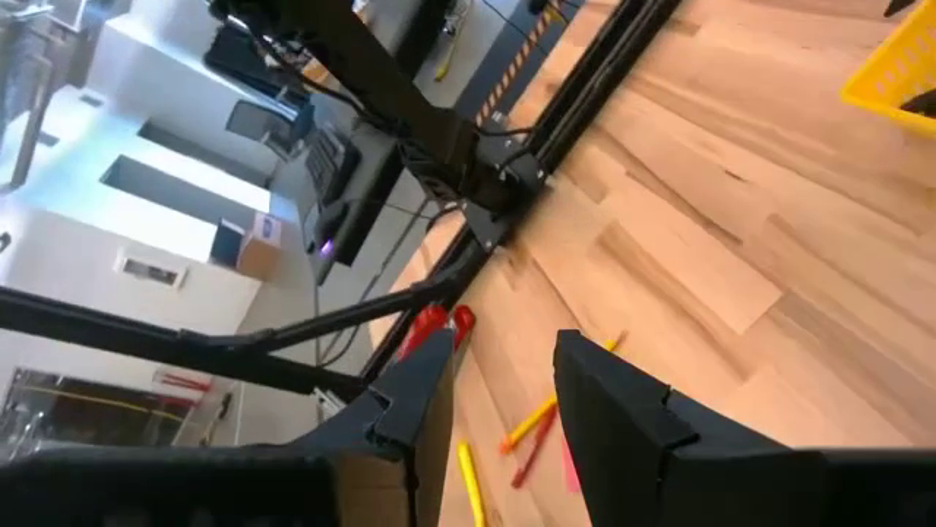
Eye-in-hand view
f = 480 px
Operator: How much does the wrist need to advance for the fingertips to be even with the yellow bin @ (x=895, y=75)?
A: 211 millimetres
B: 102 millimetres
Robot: A
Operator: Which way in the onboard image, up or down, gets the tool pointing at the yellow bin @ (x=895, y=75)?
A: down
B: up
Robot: B
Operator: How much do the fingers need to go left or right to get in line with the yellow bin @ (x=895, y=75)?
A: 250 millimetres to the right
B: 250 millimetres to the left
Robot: A
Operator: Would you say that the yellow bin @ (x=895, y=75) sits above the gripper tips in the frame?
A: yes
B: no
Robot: A
